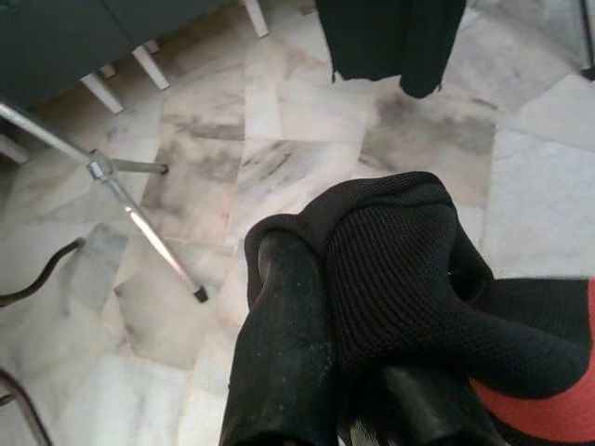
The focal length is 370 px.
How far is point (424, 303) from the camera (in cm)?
6.0
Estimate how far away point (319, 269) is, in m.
0.075
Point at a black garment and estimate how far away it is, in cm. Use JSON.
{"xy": [424, 32], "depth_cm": 66.3}
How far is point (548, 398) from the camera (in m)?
0.073
